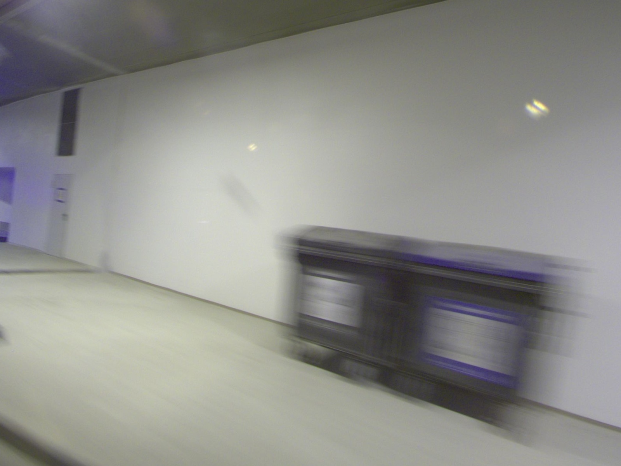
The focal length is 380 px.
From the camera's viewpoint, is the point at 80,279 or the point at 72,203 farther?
the point at 72,203

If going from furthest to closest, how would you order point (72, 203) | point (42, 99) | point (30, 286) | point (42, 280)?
point (42, 99) > point (72, 203) > point (42, 280) > point (30, 286)

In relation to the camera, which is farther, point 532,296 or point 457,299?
point 457,299

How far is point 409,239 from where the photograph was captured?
468 centimetres

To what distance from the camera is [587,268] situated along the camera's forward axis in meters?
3.61

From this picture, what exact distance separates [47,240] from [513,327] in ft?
37.1

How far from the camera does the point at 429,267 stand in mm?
3384

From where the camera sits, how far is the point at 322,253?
3853mm

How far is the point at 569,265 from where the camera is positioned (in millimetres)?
3649

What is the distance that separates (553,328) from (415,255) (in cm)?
132

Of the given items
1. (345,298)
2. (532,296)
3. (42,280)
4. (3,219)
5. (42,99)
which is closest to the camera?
(532,296)

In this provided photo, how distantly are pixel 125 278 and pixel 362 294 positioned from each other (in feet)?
20.5

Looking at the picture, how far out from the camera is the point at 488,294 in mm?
3104

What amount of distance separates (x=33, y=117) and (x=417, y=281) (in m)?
12.7

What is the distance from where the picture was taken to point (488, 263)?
3.18 m

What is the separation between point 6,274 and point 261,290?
17.0 ft

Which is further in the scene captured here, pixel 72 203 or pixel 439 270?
pixel 72 203

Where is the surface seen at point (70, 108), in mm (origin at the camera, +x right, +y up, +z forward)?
(-6215, 3097, 10298)

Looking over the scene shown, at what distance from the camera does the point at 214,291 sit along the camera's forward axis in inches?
259

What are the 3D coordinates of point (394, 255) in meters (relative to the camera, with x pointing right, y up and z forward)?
(0.79, -0.20, 3.55)

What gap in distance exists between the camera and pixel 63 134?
10353 mm

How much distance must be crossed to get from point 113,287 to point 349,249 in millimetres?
5238

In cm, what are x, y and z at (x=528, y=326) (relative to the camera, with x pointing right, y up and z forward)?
(172, -71, 293)
